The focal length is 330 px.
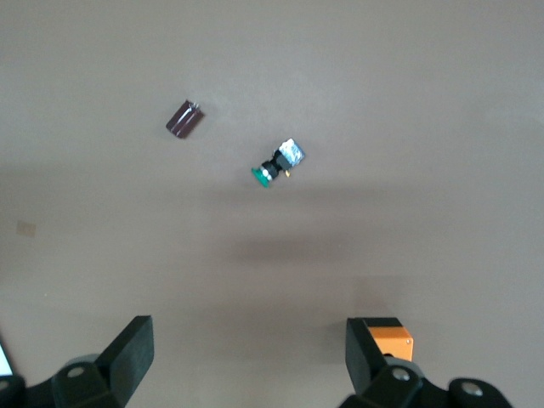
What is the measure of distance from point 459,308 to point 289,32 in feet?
1.74

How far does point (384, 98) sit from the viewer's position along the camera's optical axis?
49.4 cm

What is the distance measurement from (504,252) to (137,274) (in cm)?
61.4

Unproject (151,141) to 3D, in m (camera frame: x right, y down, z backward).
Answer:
(-0.189, -0.098, -0.505)

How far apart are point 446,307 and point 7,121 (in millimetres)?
770

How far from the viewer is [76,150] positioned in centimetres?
50.7

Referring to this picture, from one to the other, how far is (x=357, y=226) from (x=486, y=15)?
36.0 cm

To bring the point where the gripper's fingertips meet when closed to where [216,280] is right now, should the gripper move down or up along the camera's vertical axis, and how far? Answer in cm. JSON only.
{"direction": "down", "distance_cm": 6.7}

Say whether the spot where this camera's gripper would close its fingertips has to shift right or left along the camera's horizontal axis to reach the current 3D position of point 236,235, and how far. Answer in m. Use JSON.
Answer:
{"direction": "left", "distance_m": 0.050}

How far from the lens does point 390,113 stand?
0.50 meters

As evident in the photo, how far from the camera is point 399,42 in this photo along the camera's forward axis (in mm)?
479

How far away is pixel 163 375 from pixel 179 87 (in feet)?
1.62

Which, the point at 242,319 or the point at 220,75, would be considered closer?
the point at 220,75

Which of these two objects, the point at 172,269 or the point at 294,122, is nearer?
the point at 294,122

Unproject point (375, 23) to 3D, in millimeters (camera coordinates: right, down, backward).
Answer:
(147, -265, -474)

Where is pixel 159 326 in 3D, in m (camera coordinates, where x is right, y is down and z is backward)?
(-0.199, 0.210, -0.567)

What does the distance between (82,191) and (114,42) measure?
0.23 meters

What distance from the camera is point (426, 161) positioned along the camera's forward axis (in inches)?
20.20

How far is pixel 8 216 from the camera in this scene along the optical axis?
52.7 centimetres

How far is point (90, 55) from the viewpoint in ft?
1.58

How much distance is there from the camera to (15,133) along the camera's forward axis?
0.50 metres

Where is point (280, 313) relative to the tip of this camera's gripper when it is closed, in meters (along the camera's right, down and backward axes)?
(0.022, 0.125, -0.399)

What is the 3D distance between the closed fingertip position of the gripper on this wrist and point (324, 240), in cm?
38.5

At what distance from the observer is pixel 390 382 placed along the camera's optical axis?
0.332ft
